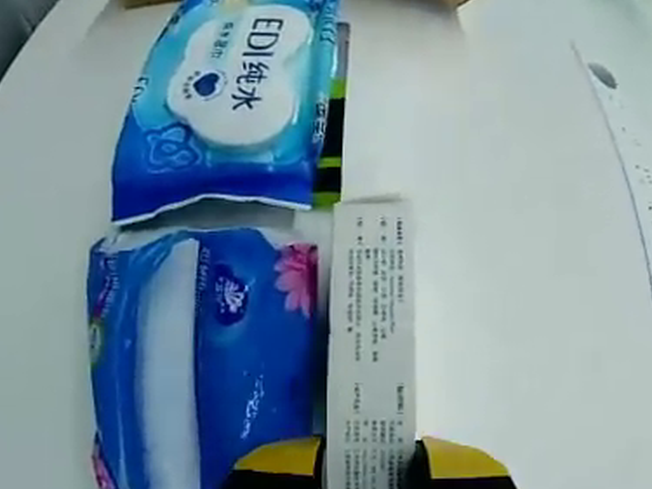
1. What's the distance to the surface at x=611, y=317 from the camera position? [cm]
Roughly 18.9 cm
2. Is it the surface at x=237, y=143 or the surface at x=98, y=444 that's closer to the camera?
The surface at x=98, y=444
3. which one is more distant the surface at x=625, y=18 or the surface at x=367, y=460
The surface at x=625, y=18
4. The surface at x=632, y=359 and the surface at x=120, y=321: which is further from the camera?
The surface at x=632, y=359
5. Distance of the surface at x=625, y=18 relative to the surface at x=98, y=444? [cm]
Roughly 80.0 cm
